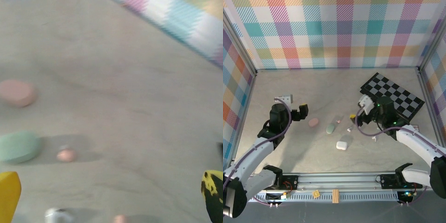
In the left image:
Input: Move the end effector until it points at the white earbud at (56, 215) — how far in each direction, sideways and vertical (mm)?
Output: left by 66; down by 144
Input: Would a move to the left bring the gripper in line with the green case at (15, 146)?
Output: yes
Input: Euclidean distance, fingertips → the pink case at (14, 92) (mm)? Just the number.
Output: 269
